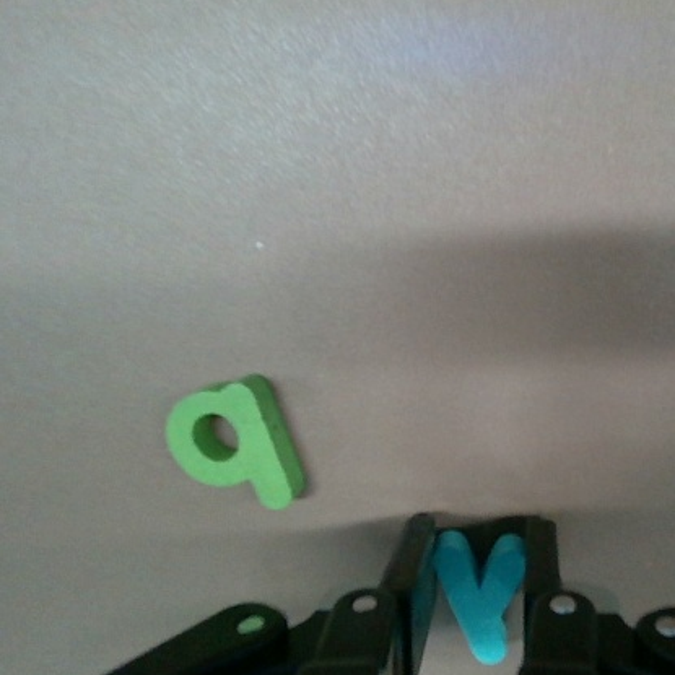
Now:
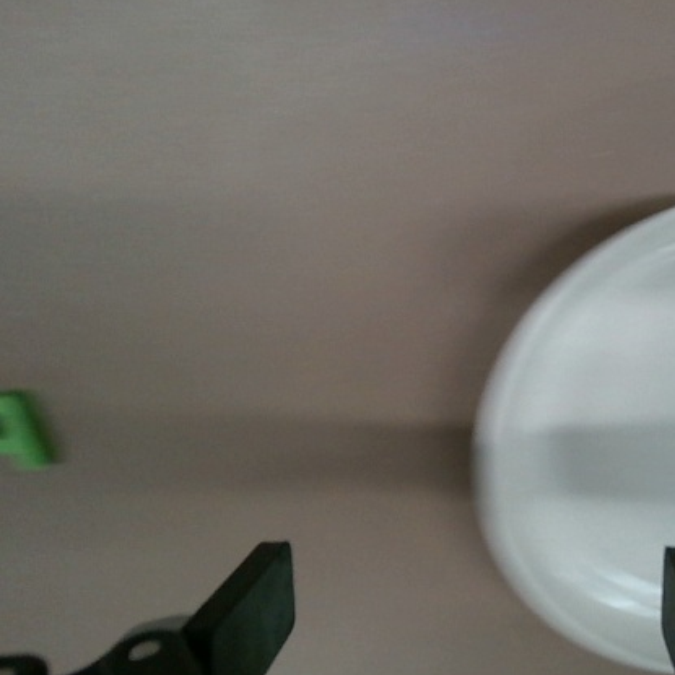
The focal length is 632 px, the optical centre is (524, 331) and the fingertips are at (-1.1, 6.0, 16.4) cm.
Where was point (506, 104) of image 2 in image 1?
out of view
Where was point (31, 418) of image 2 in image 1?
[272, 418]
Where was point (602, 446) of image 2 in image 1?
out of view
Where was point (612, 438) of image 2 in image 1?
out of view
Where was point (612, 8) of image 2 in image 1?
out of view
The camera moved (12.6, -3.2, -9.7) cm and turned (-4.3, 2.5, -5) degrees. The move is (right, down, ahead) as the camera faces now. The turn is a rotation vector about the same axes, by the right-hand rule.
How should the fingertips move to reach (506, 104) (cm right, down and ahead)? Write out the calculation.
Match in image 1: out of view, so can't triangulate
Depth by eye ≈ 21.7 cm
Right of the camera = (x - centre x) * depth / focal length = (506 - 524) * 21.7 / 632 = -0.6 cm
Down from the camera = (y - centre y) * depth / focal length = (104 - 331) * 21.7 / 632 = -7.8 cm
From the fingertips = (right, down, depth) - fingertips = (-0.6, -7.8, 21.7) - (-1.1, 6.0, 16.4) = (0.5, -13.8, 5.3) cm
Is that point where the fingertips would close? no
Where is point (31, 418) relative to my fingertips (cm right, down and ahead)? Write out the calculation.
Match in image 1: (272, 418)
Lens distortion: small
Corrected for the turn = (272, 418) rotated by (4.3, -2.5, 5) degrees = (236, 348)
Parallax in x = 236 - 31 = 205 px
Pixels from centre = 236 - 524 = -288 px
Depth = (focal length * move right - pixels from centre * move ahead) / parallax = (632 * 12.6 - (-288) * (-9.7)) / 205 = (7963.2 - 2793.6) / 205 = 5169.6 / 205 = 25.2 cm
Right of the camera ≈ -19.9 cm
Down from the camera ≈ 3.5 cm
From the fingertips = (right, down, depth) - fingertips = (-19.9, 3.5, 25.2) - (-1.1, 6.0, 16.4) = (-18.8, -2.5, 8.8) cm
Is that point where the fingertips would close? no
